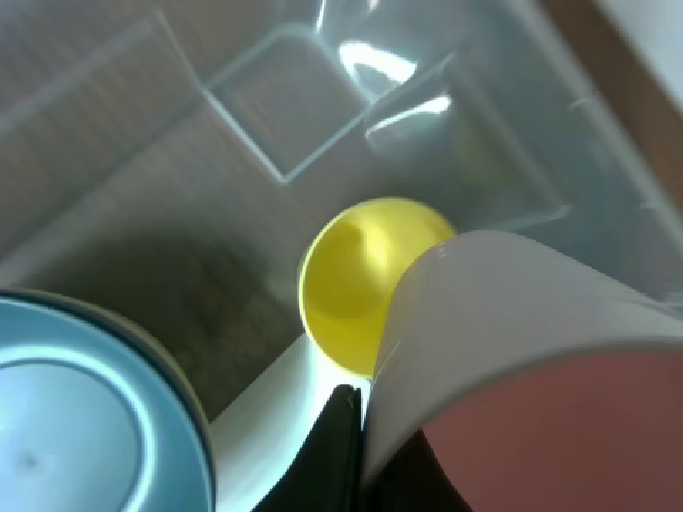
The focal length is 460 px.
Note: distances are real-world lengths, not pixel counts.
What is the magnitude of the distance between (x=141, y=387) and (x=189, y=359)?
0.05 m

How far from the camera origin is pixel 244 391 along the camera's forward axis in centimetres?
27.2

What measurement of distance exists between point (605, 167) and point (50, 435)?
0.27 meters

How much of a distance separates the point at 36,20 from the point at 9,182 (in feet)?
0.28

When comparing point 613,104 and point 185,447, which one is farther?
point 613,104

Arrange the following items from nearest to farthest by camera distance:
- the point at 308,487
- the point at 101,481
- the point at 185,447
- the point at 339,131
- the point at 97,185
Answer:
the point at 308,487 < the point at 185,447 < the point at 101,481 < the point at 97,185 < the point at 339,131

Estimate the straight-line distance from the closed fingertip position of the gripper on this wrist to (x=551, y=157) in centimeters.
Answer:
15.1

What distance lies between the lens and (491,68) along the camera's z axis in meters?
0.18

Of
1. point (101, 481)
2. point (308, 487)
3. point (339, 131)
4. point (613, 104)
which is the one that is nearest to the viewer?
point (308, 487)

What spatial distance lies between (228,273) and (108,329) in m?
0.10

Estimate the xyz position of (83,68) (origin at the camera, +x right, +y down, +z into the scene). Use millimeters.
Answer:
(-139, -101, 253)

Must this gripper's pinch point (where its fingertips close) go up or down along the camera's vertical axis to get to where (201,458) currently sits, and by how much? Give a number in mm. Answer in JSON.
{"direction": "down", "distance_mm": 43}

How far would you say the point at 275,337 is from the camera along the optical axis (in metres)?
0.28

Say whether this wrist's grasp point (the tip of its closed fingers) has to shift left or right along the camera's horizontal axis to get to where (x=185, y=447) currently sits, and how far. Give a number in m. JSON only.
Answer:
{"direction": "left", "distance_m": 0.064}

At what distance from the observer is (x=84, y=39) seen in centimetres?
25.3

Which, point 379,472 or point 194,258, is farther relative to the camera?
point 194,258

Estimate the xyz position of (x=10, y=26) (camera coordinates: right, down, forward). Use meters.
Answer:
(-0.172, -0.120, 0.246)

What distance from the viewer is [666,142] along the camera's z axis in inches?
13.46

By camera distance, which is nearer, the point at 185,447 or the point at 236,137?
the point at 185,447

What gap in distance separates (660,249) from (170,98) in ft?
0.84

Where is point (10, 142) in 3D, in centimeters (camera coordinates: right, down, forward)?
(-17.2, -5.9, 24.7)

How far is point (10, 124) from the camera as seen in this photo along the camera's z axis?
0.809 ft

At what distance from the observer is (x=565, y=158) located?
7.38 inches

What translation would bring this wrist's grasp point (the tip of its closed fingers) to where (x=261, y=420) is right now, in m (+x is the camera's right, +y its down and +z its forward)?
(-0.051, 0.062, 0.179)

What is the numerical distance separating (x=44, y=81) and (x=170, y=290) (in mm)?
128

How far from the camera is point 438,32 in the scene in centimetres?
29.7

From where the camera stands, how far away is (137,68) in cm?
25.9
